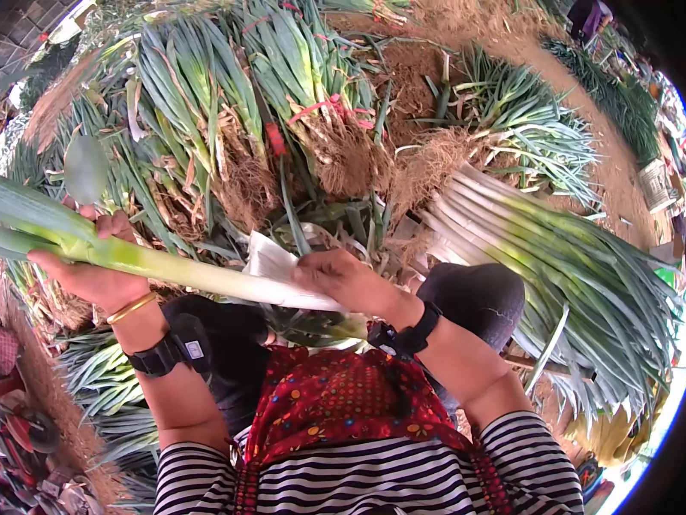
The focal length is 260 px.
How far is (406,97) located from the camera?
1002mm

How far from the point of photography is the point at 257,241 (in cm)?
30.8

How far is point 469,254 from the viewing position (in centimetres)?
53.8

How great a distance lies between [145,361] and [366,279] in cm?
25.5

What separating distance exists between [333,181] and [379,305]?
0.52 m

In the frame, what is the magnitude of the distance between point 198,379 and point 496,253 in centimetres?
58.1

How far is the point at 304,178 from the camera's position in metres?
0.75

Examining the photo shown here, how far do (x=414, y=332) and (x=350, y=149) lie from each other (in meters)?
0.58

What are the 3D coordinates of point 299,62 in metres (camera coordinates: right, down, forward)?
(-0.108, -0.577, 0.613)

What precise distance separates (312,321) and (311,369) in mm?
283

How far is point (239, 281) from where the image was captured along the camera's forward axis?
250 millimetres

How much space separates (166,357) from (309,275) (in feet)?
0.61

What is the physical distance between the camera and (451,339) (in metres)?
0.28

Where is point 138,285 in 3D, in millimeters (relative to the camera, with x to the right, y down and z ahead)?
(-196, 29, 198)

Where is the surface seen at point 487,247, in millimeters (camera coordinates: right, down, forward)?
(314, -20, 508)

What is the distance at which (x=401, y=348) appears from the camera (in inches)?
13.11

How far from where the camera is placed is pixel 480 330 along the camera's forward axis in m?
0.37

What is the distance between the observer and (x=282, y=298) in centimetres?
27.8
